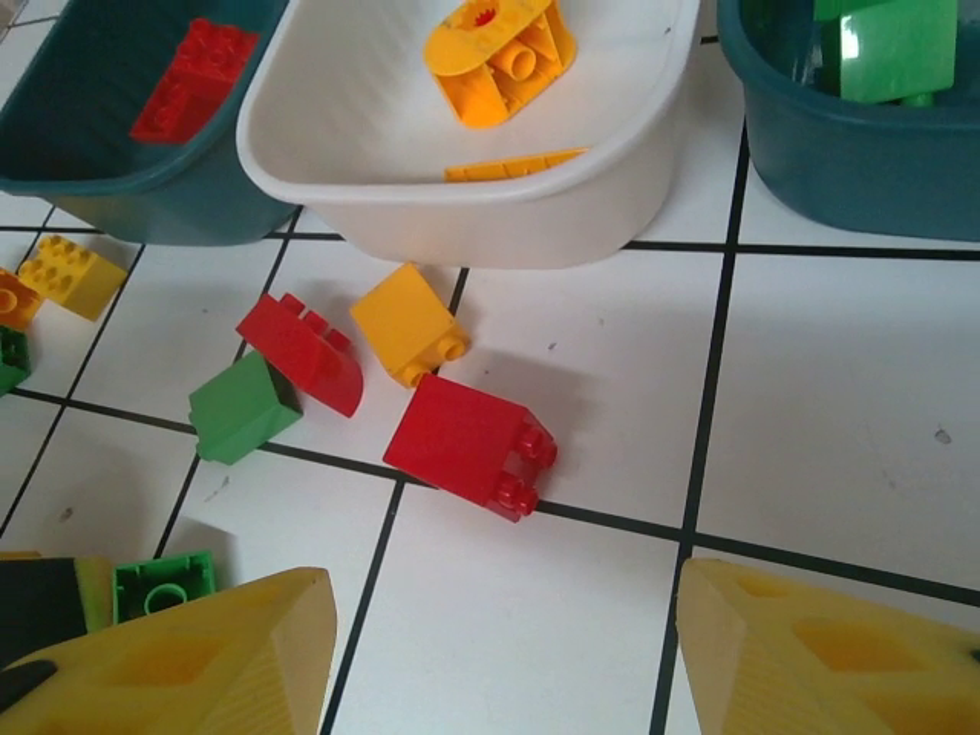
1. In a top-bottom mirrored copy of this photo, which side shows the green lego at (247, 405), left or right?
Left.
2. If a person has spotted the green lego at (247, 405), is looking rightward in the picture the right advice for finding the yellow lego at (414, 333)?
Yes.
